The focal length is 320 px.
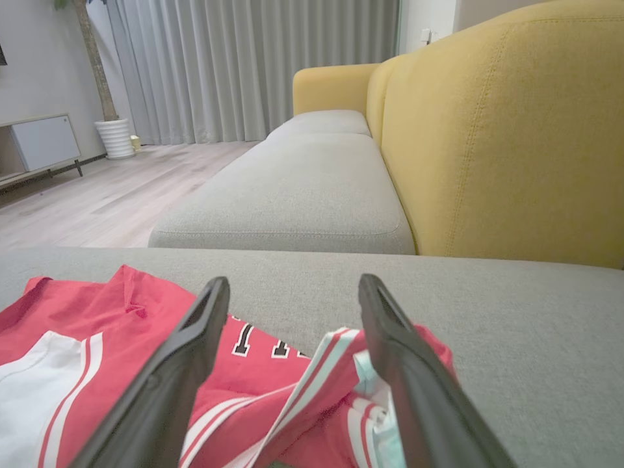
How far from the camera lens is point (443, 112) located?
0.567 metres

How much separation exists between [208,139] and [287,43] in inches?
54.23

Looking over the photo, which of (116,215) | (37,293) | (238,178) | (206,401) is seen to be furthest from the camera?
(116,215)

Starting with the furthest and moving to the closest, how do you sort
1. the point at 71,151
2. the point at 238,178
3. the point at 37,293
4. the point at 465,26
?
the point at 71,151 > the point at 465,26 > the point at 238,178 > the point at 37,293

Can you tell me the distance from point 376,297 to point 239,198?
0.660m

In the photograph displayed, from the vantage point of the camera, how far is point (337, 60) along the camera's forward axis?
348.0cm

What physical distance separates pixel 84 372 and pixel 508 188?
1.846 feet

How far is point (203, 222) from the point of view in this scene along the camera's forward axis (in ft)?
2.150

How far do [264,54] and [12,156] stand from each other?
2.524 metres

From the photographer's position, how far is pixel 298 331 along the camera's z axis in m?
0.290

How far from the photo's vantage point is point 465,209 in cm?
52.8

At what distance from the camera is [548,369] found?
10.00 inches

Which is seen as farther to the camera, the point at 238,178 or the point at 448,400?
the point at 238,178

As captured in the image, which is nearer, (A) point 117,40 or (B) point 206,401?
(B) point 206,401

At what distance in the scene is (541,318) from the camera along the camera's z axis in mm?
313

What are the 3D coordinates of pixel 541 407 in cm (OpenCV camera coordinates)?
(16.3, 12.3, 22.3)

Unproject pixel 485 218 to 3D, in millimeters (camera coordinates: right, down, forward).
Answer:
(269, -23, 517)

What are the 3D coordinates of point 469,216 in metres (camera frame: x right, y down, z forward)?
(0.249, -0.026, 0.527)

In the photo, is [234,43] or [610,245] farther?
[234,43]

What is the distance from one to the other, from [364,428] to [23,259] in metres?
0.582

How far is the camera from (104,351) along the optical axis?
0.246m

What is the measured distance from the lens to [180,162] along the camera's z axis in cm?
294.8

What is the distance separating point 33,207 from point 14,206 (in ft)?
0.623
